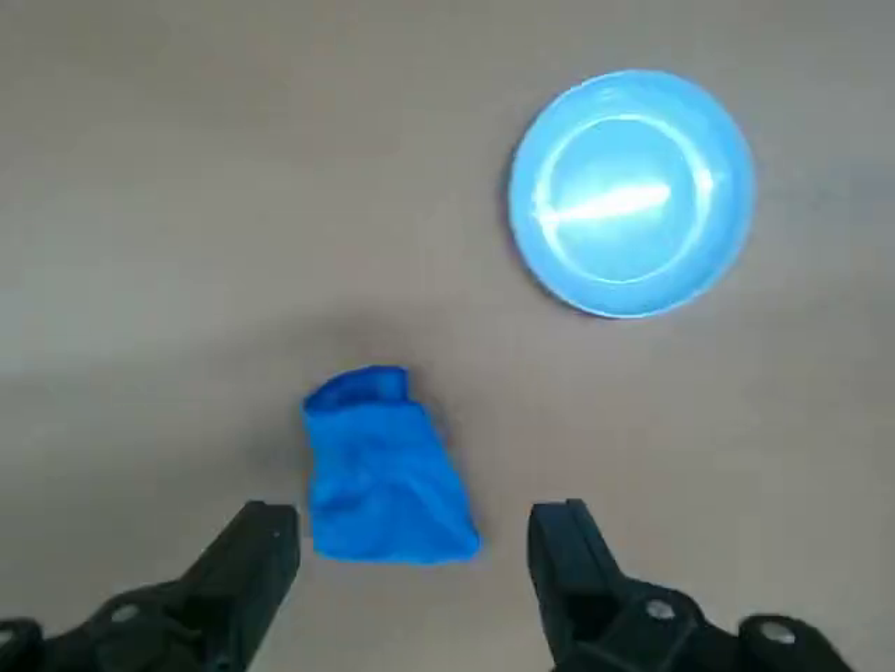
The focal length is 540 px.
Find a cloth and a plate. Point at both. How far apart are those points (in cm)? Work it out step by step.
Cloth: at (383, 475), depth ≈ 45.4 cm
Plate: at (629, 191), depth ≈ 45.7 cm
Gap in the image plane ≈ 31.7 cm
Depth gap = 45.7 - 45.4 = 0.3 cm
Distance = √(gap in the image plane² + depth gap²) = √(31.7² + 0.3²) = 31.7 cm
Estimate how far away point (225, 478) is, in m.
0.489
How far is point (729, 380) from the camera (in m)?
0.485
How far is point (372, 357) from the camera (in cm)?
47.7
